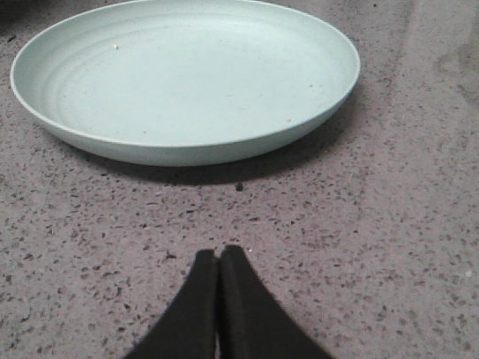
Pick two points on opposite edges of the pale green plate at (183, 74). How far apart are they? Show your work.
Actual span ≈ 18.1 cm
Edges: (10, 81), (357, 81)
Span in the image = 357 - 10 = 347 px
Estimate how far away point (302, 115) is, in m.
0.25
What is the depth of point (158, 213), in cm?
18.9
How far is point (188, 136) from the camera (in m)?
0.23
